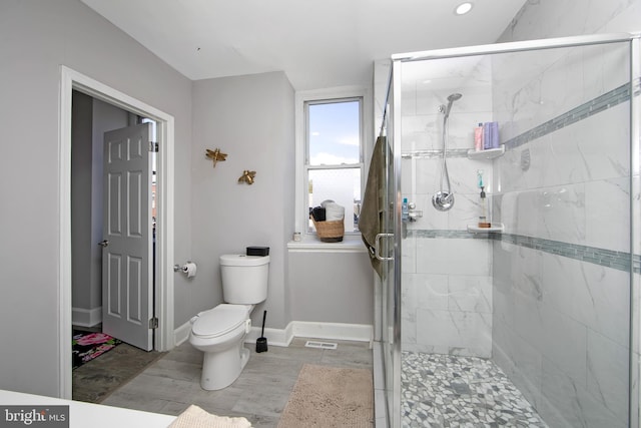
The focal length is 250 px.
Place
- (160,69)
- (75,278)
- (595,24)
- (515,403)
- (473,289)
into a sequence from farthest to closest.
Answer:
(75,278), (160,69), (473,289), (515,403), (595,24)

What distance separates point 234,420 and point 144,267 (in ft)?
6.08

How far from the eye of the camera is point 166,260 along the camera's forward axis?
204cm

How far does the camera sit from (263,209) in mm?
2195

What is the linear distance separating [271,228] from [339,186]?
809mm

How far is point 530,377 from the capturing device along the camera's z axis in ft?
4.45

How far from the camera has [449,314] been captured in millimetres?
1714

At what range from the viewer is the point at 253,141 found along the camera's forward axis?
2.21 m

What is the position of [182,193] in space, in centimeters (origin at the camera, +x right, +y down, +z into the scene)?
(-123, -18, 221)

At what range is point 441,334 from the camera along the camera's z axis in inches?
67.4

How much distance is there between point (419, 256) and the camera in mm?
1691

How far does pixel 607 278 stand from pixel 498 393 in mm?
909

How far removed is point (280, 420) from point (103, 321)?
1994mm

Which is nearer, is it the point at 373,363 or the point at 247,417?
the point at 247,417

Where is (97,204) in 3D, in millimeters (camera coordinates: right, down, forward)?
(-2221, -90, 2473)

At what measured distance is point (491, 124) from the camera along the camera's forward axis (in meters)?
1.59

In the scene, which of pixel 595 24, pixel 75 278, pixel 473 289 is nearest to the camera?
pixel 595 24

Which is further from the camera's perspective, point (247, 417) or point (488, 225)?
point (488, 225)

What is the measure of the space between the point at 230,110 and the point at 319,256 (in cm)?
155

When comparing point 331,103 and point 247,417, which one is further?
point 331,103

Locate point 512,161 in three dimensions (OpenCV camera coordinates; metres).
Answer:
(1.15, -0.31, 1.48)

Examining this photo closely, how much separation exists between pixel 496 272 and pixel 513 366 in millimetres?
547

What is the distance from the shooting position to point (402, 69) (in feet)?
3.43
